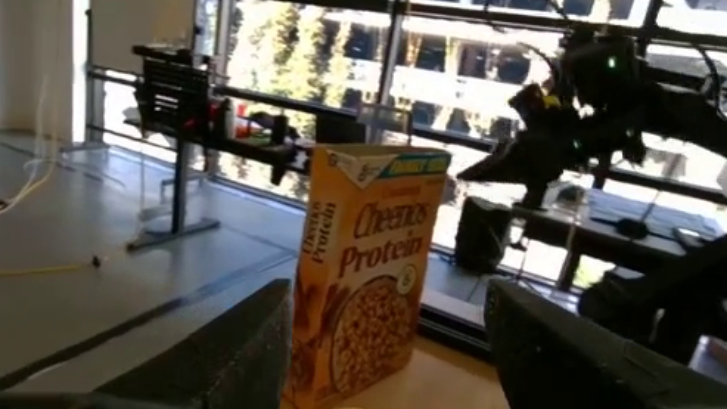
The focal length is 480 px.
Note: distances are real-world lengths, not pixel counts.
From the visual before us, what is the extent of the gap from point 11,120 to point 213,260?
3238mm

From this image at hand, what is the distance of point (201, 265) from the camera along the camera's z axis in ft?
9.839

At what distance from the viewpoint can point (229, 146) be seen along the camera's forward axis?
99.35 inches

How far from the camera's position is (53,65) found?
187.29 inches

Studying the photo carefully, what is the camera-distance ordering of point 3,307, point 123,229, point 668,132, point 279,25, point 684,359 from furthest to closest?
point 279,25 → point 123,229 → point 3,307 → point 684,359 → point 668,132

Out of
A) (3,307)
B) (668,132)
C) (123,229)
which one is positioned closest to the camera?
(668,132)

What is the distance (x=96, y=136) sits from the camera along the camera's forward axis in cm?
489.4

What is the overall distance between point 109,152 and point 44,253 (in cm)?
243.0

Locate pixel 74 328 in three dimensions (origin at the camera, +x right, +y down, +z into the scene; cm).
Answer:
(-130.1, 55.8, 207.0)

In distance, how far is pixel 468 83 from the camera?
3.646 metres

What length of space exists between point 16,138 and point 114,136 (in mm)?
983

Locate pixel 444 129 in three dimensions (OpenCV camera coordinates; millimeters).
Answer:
(632, -587, 3788)

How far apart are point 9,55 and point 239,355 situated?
18.885ft

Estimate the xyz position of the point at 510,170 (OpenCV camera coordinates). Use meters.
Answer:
(0.171, -0.039, 0.565)

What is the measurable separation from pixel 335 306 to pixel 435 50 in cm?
347.7

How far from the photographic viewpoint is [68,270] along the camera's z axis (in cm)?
254.8

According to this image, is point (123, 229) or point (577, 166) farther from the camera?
point (123, 229)

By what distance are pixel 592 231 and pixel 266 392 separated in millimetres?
1070

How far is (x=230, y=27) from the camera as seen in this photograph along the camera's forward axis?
14.393ft

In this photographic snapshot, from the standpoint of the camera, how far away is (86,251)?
2784 millimetres

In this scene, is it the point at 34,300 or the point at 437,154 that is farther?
the point at 34,300

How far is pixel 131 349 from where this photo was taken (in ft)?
6.632

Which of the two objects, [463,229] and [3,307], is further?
[463,229]
